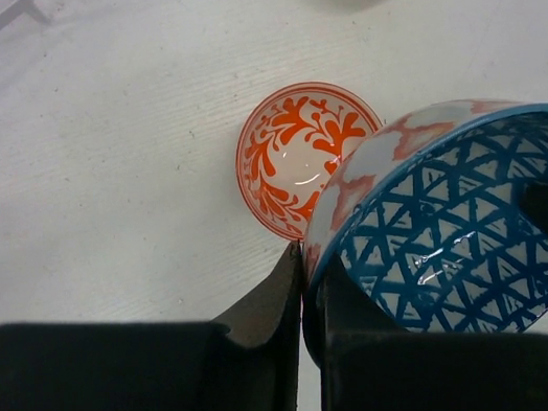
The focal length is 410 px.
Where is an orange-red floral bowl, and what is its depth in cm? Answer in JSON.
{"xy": [292, 157], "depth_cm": 32.4}
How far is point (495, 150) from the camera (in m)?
0.155
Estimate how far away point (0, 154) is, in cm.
27.7
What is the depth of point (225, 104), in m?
0.319
